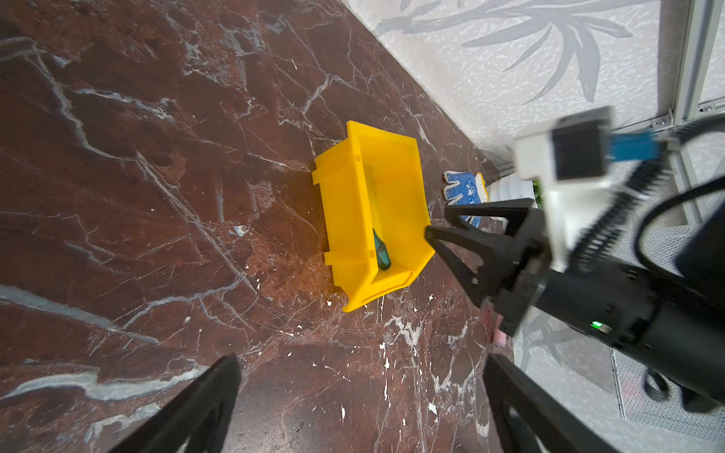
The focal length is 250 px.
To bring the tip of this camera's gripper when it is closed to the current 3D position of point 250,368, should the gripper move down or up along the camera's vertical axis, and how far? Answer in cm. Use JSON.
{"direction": "down", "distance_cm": 6.9}

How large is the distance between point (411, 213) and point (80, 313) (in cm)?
29.6

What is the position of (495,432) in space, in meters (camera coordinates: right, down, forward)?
(0.283, 0.407, 0.531)

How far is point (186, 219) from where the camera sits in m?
0.208

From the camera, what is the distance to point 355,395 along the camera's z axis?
11.81 inches

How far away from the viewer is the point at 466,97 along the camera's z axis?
598mm

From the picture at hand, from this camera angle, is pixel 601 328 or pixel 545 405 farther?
pixel 601 328

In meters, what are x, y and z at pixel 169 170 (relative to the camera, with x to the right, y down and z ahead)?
(-0.155, -0.042, 0.205)

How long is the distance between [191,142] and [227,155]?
0.030 metres

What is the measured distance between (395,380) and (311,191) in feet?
0.869

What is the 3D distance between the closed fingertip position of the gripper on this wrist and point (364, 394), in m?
0.257

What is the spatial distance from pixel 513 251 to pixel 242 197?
0.236m

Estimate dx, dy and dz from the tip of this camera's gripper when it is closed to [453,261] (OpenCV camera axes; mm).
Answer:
(87, -18, 144)

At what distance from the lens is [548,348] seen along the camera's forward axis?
2.228 ft

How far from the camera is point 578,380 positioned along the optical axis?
2.053 feet

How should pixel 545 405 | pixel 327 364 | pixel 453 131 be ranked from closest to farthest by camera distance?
pixel 545 405
pixel 327 364
pixel 453 131

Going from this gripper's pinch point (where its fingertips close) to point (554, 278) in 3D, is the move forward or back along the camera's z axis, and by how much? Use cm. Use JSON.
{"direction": "forward", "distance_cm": 8.8}

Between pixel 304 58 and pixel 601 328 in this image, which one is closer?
pixel 601 328

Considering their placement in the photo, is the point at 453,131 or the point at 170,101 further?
the point at 453,131

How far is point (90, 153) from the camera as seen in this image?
17.5 centimetres

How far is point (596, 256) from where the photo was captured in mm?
166

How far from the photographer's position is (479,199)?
643 millimetres

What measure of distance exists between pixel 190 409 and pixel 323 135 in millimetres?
298

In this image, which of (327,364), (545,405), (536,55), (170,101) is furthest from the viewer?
(536,55)

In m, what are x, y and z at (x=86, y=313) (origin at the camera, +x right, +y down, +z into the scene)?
(-0.177, 0.053, 0.163)

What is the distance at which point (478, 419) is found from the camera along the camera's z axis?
0.492 meters
